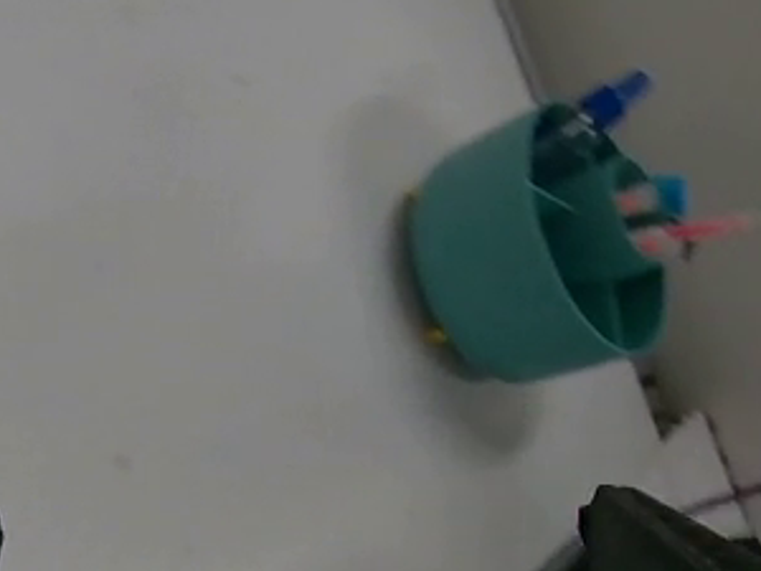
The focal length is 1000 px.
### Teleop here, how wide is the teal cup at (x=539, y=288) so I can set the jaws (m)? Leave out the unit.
0.114

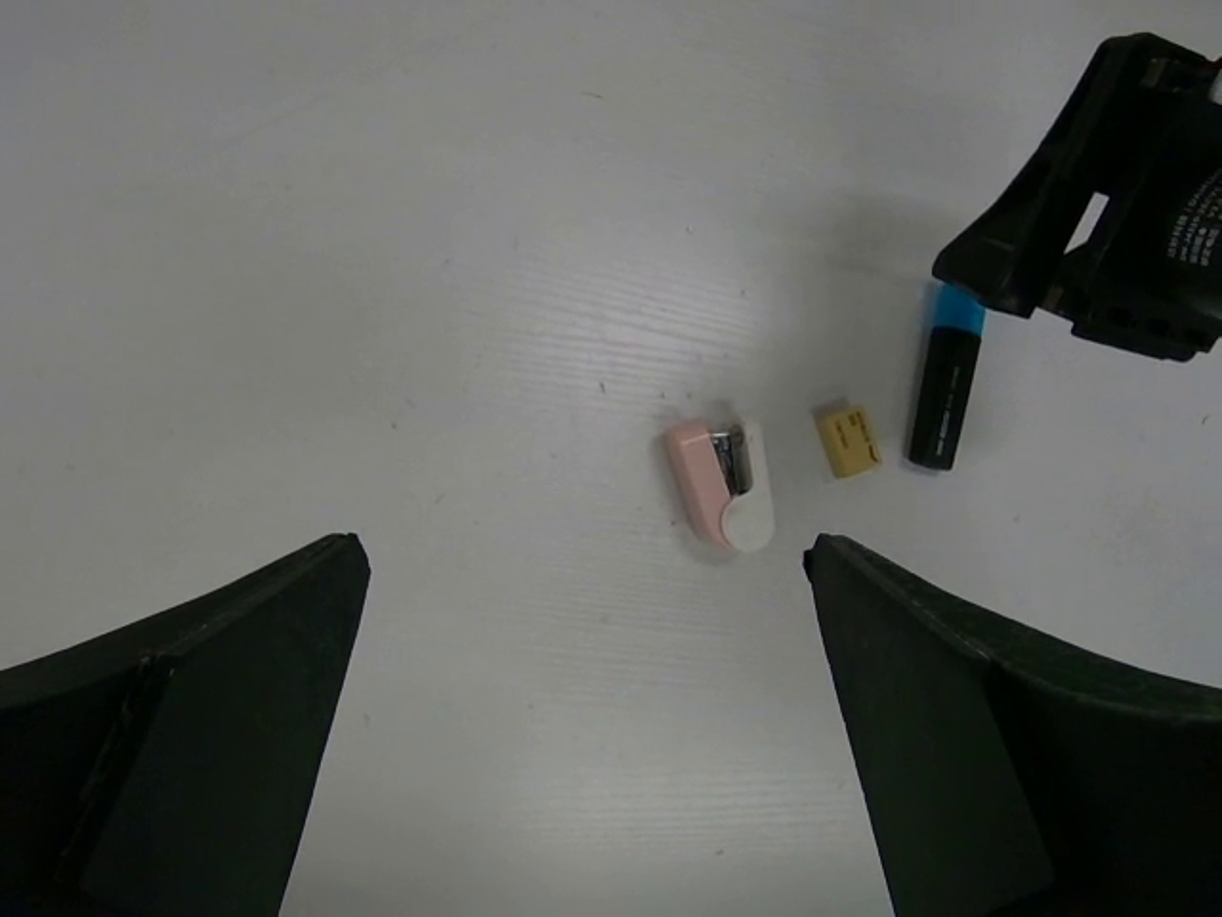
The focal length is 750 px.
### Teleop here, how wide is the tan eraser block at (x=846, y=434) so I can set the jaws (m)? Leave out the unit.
0.025

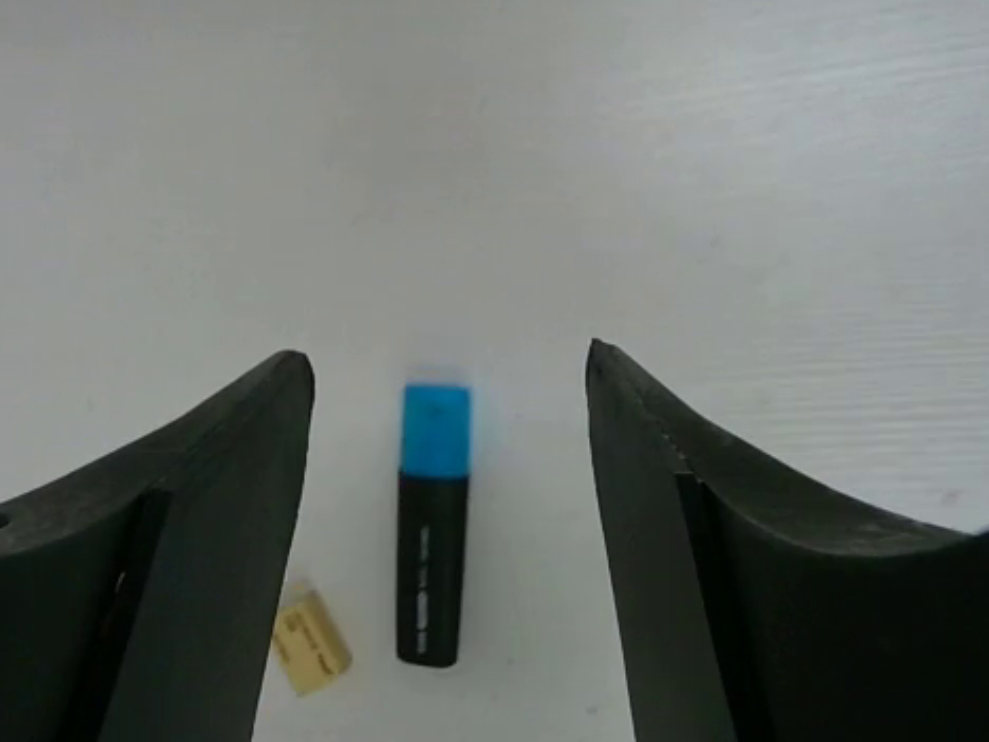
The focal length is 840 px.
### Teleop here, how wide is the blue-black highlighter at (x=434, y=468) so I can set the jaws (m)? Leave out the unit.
0.025

